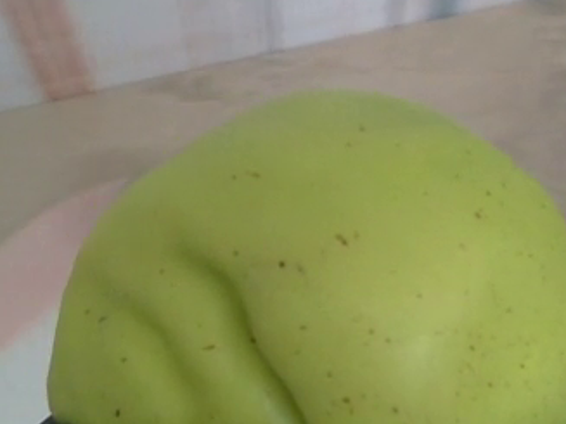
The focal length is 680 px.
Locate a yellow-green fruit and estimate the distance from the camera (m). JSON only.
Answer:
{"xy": [328, 338], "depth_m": 0.069}

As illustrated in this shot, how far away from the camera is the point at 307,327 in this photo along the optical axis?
69mm

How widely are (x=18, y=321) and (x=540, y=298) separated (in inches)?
13.22

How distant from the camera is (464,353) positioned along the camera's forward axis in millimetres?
69

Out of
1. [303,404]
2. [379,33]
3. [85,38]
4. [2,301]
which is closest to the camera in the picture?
[303,404]

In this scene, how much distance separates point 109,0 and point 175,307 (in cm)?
36.0

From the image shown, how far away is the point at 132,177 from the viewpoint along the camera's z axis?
1.355 ft

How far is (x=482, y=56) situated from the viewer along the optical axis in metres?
0.46

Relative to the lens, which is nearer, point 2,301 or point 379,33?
point 2,301

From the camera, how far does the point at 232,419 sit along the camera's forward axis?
2.82 inches

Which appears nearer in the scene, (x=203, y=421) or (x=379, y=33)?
(x=203, y=421)

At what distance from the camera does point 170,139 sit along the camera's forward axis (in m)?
0.43

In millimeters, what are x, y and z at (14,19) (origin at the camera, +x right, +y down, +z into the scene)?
(-156, -112, 391)

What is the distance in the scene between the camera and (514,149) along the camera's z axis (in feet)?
1.37

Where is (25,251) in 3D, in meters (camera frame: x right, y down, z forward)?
(-0.143, 0.022, 0.382)

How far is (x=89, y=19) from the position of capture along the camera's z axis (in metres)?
0.41
